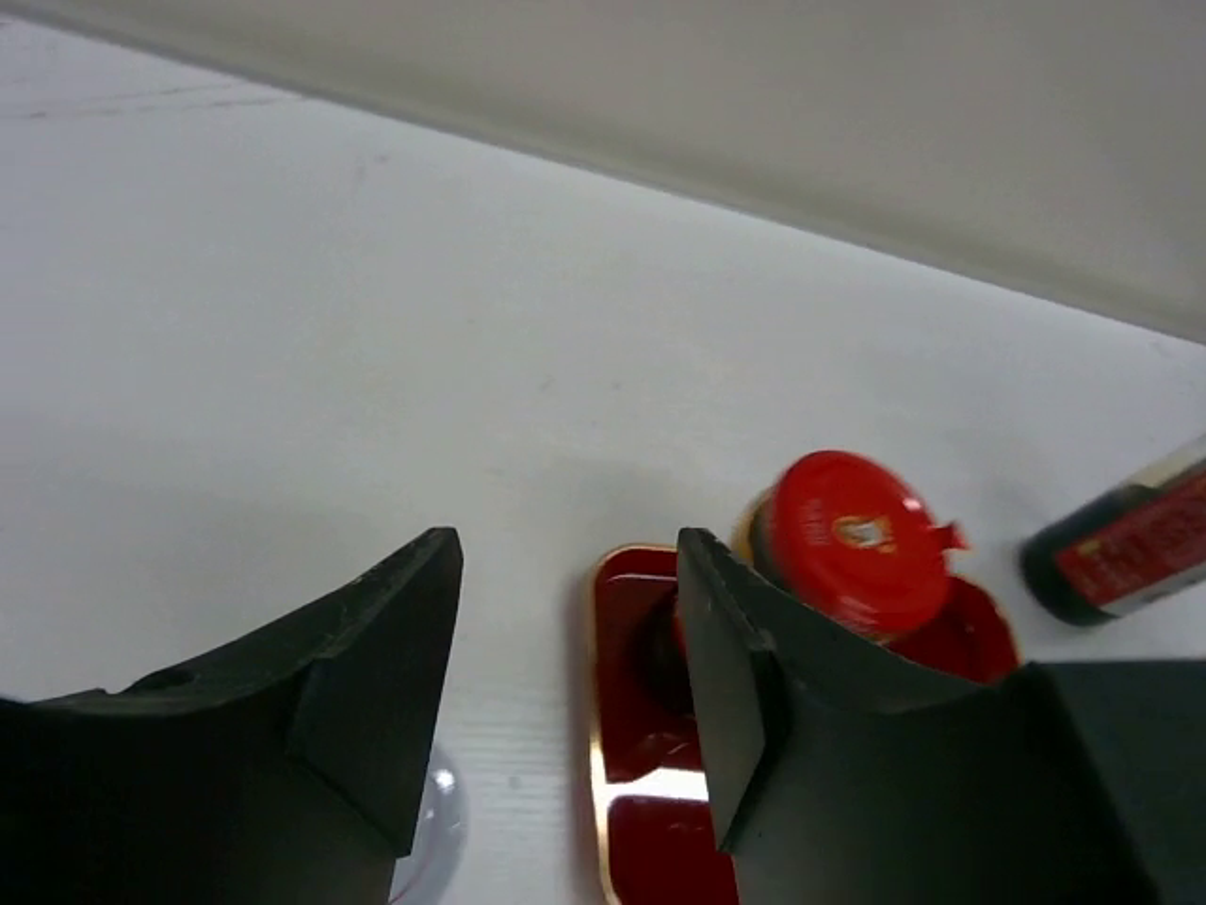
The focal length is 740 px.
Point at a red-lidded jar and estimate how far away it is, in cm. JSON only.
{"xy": [843, 536], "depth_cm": 23.6}
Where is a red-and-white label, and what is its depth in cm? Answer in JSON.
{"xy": [1144, 555], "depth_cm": 38.2}
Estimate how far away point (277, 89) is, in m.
0.487
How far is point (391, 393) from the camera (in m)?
0.382
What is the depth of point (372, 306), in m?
0.409
